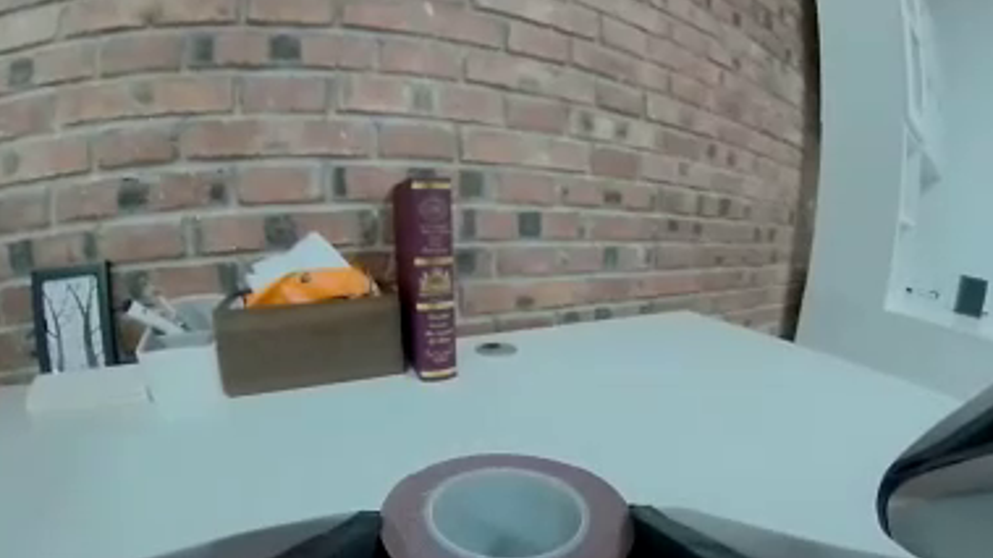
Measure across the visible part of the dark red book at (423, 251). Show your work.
Physical size ≈ 20.0 cm
Opposite edges: (421, 176), (428, 378)
Size in the image = √((428 − 421)² + (378 − 176)²) = 202 px
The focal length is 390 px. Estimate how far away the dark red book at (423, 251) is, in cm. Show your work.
Depth = focal length × physical size / size in the image = 390 × 20.0 / 202 = 38.6 cm
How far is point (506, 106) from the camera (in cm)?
52.3
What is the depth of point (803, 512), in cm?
22.0
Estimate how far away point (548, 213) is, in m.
0.596
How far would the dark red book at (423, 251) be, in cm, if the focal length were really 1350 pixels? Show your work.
Depth = focal length × physical size / size in the image = 1350 × 20.0 / 202 = 133.7 cm
